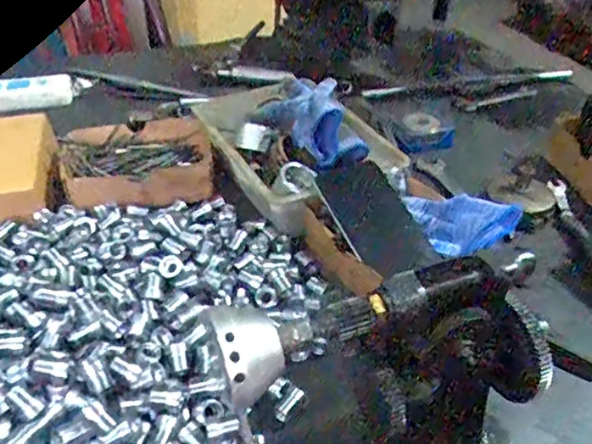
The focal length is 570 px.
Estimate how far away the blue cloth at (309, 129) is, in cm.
67.8
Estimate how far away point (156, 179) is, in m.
0.665
